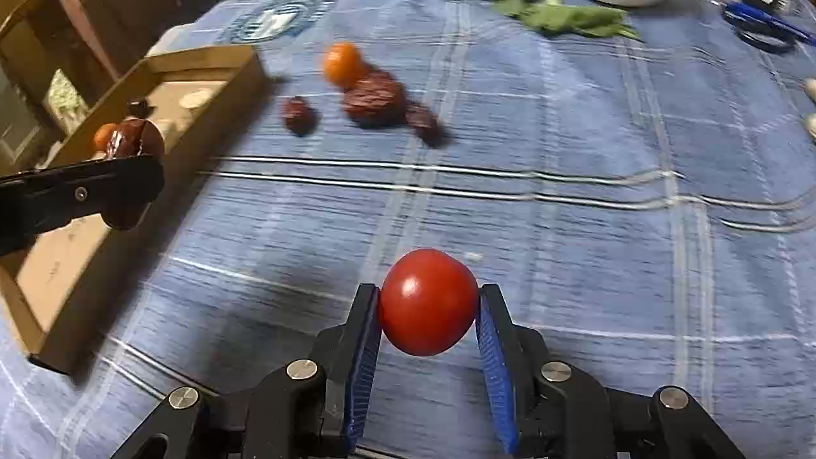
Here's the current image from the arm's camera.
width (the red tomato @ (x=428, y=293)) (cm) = 2.8
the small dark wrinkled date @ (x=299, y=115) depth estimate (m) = 0.260
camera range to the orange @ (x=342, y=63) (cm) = 26.9
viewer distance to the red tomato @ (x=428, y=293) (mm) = 108
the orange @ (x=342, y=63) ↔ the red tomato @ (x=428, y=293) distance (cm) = 20.9
